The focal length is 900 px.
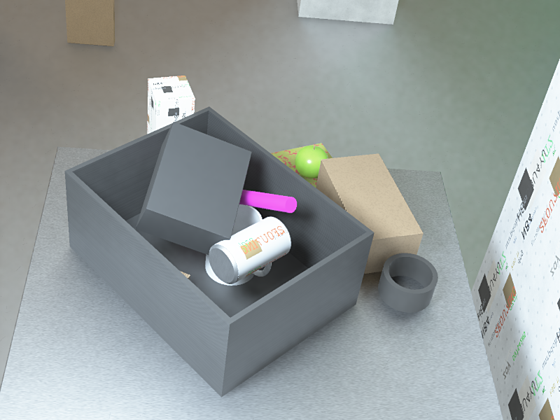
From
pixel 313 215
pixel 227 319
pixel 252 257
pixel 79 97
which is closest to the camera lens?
pixel 227 319

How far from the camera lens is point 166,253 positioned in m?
1.548

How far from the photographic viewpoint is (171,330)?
137.7 cm

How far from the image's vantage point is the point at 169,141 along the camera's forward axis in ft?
4.598

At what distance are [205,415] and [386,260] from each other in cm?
43.6

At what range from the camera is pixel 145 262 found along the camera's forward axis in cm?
134.5

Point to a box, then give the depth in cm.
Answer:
[194,190], 137.6 cm

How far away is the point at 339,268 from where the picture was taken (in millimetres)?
1383

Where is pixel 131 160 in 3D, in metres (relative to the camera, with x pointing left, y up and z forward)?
(0.250, 0.083, 1.514)

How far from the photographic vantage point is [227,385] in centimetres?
133.9

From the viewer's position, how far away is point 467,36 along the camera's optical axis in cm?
371.1

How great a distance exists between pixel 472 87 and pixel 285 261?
81.92 inches

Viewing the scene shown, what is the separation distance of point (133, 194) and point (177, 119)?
0.500ft

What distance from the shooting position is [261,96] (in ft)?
10.627

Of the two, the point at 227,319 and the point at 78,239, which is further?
the point at 78,239

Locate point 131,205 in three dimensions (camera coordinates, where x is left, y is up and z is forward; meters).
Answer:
(0.263, 0.008, 1.582)

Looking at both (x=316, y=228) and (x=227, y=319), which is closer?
(x=227, y=319)

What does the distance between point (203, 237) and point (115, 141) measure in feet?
5.467
